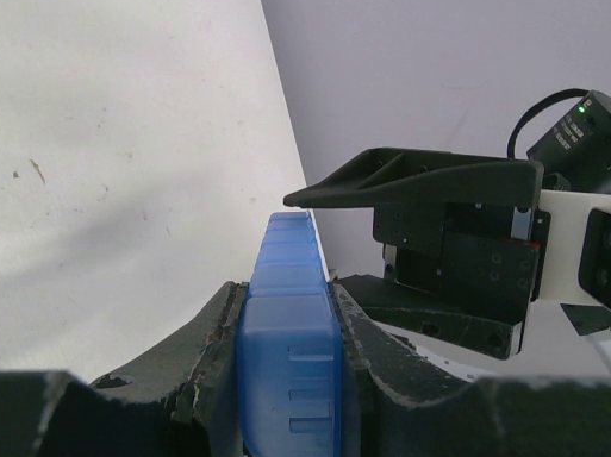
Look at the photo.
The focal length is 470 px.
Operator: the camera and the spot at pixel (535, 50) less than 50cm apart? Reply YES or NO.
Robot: NO
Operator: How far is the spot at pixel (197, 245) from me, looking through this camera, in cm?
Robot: That's 43.0cm.
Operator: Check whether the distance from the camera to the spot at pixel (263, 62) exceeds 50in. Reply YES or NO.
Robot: NO
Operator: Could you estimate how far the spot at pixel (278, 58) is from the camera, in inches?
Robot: About 29.4in.
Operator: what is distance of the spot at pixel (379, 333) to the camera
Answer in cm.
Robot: Maybe 9.9cm.
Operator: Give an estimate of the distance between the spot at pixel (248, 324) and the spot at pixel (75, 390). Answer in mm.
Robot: Around 68mm.
